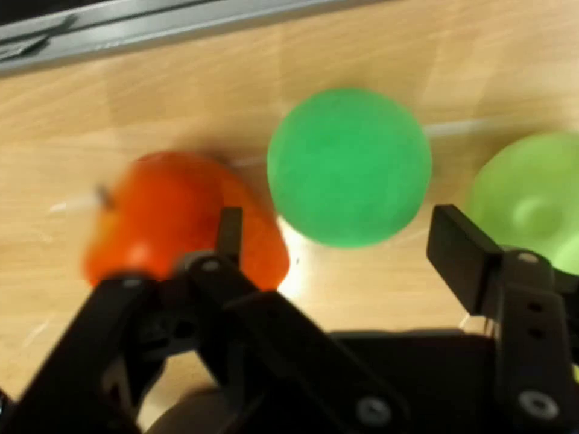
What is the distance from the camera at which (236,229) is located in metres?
0.149

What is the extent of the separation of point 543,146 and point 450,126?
36 mm

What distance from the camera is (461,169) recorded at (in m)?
0.202

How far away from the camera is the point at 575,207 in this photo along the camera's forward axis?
160 millimetres

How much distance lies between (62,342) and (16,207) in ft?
0.623

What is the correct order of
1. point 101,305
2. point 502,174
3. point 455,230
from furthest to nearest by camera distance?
point 502,174 > point 455,230 > point 101,305

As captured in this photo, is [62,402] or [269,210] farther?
[269,210]

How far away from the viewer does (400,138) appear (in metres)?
0.159

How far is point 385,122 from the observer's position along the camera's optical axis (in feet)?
0.526

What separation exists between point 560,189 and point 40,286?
0.296 m

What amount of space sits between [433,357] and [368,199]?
0.074m

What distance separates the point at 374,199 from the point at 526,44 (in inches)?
3.27

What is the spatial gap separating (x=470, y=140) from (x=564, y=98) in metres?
0.037

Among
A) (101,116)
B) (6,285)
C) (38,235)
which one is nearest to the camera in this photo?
(101,116)

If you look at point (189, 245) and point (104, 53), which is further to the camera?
point (104, 53)

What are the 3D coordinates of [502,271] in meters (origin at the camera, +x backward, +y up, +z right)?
(-0.119, -0.014, 0.056)

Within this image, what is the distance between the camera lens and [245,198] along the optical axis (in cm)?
19.1

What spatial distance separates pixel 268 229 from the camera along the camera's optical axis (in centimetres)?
19.7

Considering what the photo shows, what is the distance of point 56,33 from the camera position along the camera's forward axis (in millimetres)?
245

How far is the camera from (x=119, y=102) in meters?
0.202

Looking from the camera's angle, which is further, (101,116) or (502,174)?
(101,116)

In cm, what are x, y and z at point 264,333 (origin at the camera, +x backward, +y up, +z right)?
(-8.7, -2.3, -0.5)

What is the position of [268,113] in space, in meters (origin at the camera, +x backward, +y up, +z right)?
(-0.194, 0.046, -0.009)
